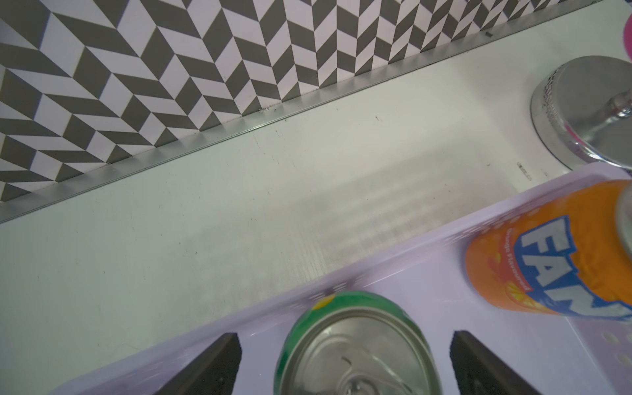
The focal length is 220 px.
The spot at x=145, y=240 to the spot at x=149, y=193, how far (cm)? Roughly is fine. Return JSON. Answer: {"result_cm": 5}
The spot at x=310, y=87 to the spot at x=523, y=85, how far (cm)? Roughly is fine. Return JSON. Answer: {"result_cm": 26}
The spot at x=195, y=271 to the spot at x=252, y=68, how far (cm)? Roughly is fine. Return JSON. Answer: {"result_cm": 19}
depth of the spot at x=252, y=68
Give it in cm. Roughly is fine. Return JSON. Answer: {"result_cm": 22}
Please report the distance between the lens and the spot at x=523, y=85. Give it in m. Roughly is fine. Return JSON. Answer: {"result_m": 0.28}
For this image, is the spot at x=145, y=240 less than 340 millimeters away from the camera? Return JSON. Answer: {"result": true}
